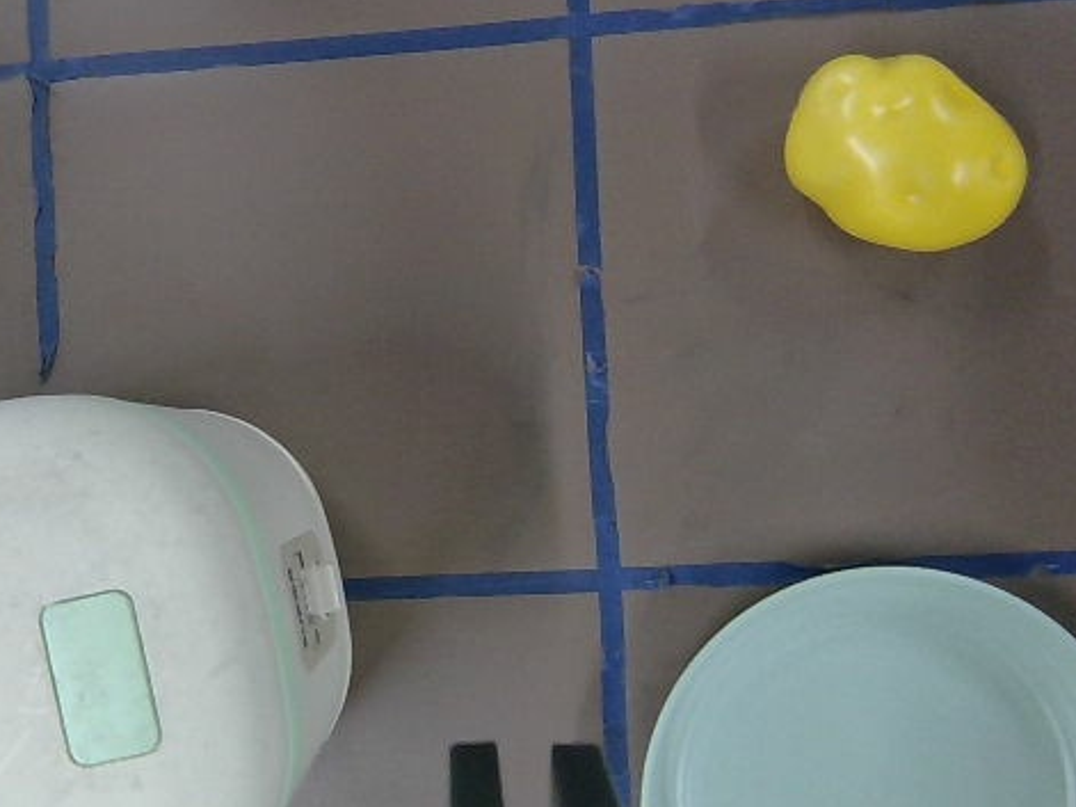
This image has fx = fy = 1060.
Judging from the image, the pale green button is about 44 mm long.
Between the pale green button and the green plate, the one that comes first in depth is the pale green button.
Edge to edge, the yellow pepper spans 92 mm.
The true width of the pale green button is 25 mm.
From the lens, the yellow pepper is about 401 mm away.
